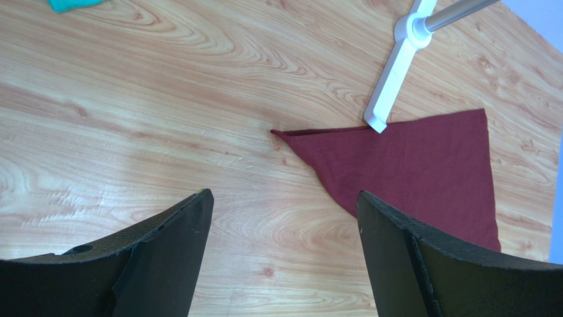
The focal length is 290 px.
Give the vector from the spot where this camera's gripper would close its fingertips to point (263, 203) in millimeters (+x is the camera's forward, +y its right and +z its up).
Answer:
(210, -27, -34)

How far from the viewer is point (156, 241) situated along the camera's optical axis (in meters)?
0.083

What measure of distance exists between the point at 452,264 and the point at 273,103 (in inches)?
12.67

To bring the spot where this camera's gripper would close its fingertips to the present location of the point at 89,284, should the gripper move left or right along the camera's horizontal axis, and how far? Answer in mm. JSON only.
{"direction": "left", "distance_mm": 38}

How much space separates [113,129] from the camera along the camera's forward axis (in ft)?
0.938

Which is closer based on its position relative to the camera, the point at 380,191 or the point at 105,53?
the point at 105,53

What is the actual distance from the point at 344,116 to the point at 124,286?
383 millimetres

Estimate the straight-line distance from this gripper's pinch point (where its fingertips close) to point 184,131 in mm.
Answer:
208

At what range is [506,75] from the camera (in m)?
0.611

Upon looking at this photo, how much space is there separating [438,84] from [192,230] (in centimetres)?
53.0

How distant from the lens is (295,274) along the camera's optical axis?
0.380 m

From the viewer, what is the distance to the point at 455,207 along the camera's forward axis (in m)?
0.529

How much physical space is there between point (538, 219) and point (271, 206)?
0.698 metres

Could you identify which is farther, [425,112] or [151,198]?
[425,112]

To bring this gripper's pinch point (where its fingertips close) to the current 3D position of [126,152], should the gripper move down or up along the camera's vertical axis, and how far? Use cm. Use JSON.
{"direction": "up", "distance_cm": 2.7}

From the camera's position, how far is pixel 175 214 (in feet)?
0.337

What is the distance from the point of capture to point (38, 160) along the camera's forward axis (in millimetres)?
259

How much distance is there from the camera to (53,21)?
10.40 inches

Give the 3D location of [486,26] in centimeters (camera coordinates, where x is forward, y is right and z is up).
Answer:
(57.9, 41.2, 27.7)

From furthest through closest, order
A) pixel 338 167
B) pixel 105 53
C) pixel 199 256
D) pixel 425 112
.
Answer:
pixel 425 112
pixel 338 167
pixel 105 53
pixel 199 256

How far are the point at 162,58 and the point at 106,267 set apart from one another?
0.968 ft

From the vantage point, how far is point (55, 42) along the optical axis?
26.5 cm

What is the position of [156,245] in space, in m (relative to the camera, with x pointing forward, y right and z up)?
(0.084, -0.038, -0.025)

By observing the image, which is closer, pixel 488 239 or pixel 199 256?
pixel 199 256

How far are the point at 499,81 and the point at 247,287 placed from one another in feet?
2.124

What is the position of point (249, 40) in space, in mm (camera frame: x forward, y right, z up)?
(351, -44, 148)

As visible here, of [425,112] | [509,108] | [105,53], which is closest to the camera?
[105,53]
